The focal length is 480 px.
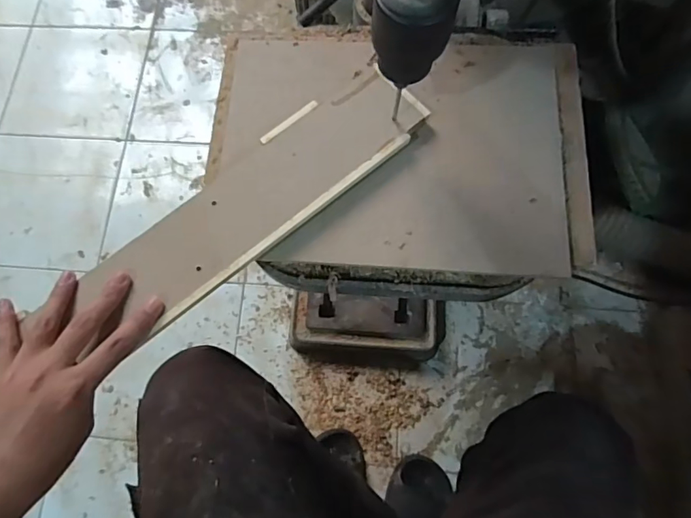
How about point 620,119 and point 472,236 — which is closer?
point 472,236

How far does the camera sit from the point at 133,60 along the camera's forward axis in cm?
108.2

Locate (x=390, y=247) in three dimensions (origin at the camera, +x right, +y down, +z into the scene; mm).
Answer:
(34, -9, 379)

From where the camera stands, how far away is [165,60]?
107.9cm

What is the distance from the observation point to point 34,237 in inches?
36.86

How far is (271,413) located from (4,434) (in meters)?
0.282

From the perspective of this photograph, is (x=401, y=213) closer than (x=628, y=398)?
Yes

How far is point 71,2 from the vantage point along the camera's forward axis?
112.9 cm

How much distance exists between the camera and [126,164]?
99.5 cm

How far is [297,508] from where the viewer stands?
47.1cm

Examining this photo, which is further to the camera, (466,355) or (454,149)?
(466,355)

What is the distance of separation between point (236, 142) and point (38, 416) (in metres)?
0.247

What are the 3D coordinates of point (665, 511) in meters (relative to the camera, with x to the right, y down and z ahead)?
(0.482, 0.383, 0.769)

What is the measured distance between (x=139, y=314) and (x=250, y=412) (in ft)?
0.705

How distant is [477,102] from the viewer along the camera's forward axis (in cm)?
41.6

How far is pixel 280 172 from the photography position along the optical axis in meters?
0.386

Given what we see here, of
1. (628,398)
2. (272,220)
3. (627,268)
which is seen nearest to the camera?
(272,220)

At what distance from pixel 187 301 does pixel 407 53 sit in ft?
0.753

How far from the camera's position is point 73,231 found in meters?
0.946

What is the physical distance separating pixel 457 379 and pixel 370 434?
18.0 cm

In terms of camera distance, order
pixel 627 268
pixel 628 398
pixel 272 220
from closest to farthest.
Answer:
pixel 272 220, pixel 628 398, pixel 627 268

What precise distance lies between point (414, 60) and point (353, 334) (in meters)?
0.584

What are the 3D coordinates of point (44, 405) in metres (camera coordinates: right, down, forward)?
(-0.192, 0.094, 0.292)
